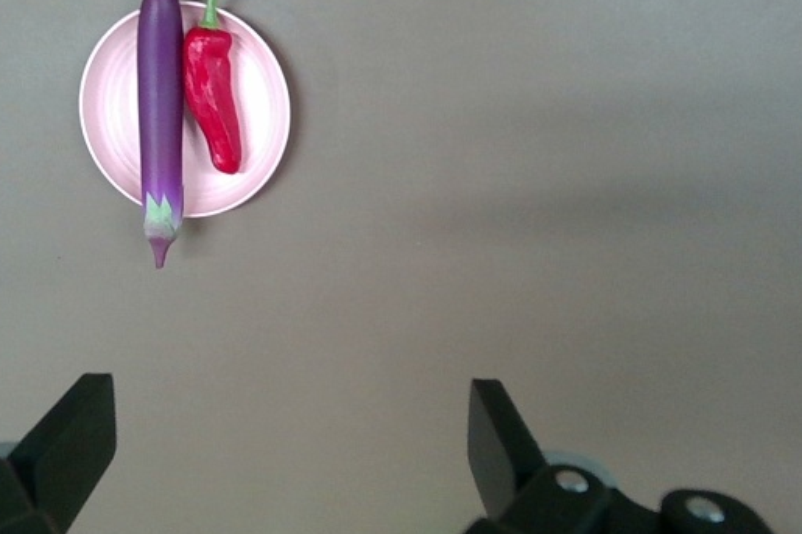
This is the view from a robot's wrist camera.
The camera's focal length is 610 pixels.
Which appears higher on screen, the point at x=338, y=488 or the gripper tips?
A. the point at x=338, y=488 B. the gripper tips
B.
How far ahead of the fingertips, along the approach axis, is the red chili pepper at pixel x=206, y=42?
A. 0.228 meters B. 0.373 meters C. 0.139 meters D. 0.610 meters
B.
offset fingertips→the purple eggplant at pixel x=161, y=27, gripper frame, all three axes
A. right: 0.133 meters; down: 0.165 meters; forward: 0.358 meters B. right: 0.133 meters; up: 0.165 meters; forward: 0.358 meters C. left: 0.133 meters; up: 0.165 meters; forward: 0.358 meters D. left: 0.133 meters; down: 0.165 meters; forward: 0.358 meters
C.
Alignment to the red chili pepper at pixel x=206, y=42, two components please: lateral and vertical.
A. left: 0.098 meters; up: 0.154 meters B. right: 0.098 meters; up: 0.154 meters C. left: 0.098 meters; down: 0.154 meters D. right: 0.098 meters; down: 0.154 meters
A.
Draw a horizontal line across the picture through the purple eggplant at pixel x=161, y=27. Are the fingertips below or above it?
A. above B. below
B.
